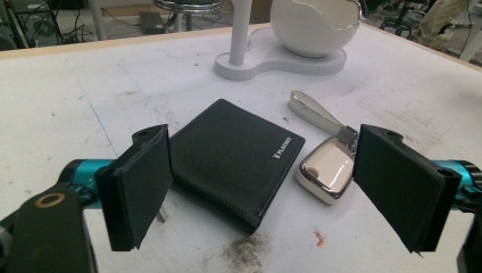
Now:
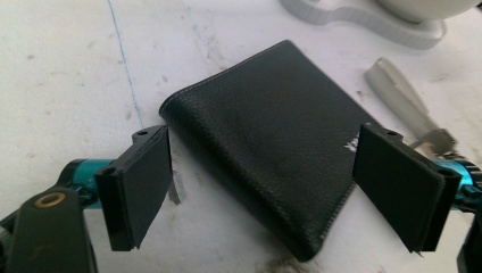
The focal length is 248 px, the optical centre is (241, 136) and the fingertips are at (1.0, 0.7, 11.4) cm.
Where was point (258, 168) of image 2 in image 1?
[209, 183]
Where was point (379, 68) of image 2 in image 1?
[294, 99]
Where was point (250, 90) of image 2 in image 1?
[198, 139]
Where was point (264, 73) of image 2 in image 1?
[207, 126]
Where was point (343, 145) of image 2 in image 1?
[271, 155]
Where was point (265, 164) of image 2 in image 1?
[214, 180]
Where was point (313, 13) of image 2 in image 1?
[239, 73]
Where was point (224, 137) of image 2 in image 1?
[184, 171]
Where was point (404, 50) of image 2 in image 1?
[318, 78]
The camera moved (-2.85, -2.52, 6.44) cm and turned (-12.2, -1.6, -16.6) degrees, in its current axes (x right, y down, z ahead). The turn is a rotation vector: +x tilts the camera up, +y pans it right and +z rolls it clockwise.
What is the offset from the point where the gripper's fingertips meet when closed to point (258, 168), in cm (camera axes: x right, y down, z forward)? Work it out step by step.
In image 1: (209, 183)
Lens distortion: small
With the camera's turn undone = (209, 183) rotated by (12.2, 1.6, 16.6) degrees = (212, 120)
Disparity in y = 120 - 168 = -48 px
Pixels from centre = 120 - 136 = -16 px
Depth = (focal length × move down - pixels from centre × move ahead) / disparity = (248 × (-2.52) - (-16) × 6.44) / (-48) = (-624.96 - (-103.04)) / (-48) = -521.92 / (-48) = 10.9 cm
Right of the camera = (x - centre x) × depth / focal length = (258 - 241) × 10.9 / 248 = 0.7 cm
Down from the camera = (y - centre y) × depth / focal length = (168 - 136) × 10.9 / 248 = 1.4 cm
From the fingertips = (right, down, depth) - fingertips = (0.7, 1.4, 10.9) - (1.0, 0.7, 11.4) = (-0.3, 0.7, -0.5) cm
Between the fingers? yes
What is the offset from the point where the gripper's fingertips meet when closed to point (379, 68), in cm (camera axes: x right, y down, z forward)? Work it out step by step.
In image 1: (294, 99)
Lens distortion: small
With the camera's turn undone = (294, 99) rotated by (12.2, 1.6, 16.6) degrees = (321, 62)
Disparity in x = 321 - 379 = -58 px
Pixels from centre = 321 - 241 = 80 px
Depth = (focal length × move right - pixels from centre × move ahead) / disparity = (248 × (-2.85) - 80 × 6.44) / (-58) = (-706.8 - 515.2) / (-58) = -1222 / (-58) = 21.1 cm
Right of the camera = (x - centre x) × depth / focal length = (379 - 241) × 21.1 / 248 = 11.7 cm
Down from the camera = (y - centre y) × depth / focal length = (68 - 136) × 21.1 / 248 = -5.8 cm
From the fingertips = (right, down, depth) - fingertips = (11.7, -5.8, 21.1) - (1.0, 0.7, 11.4) = (10.7, -6.5, 9.7) cm
Between the fingers? no
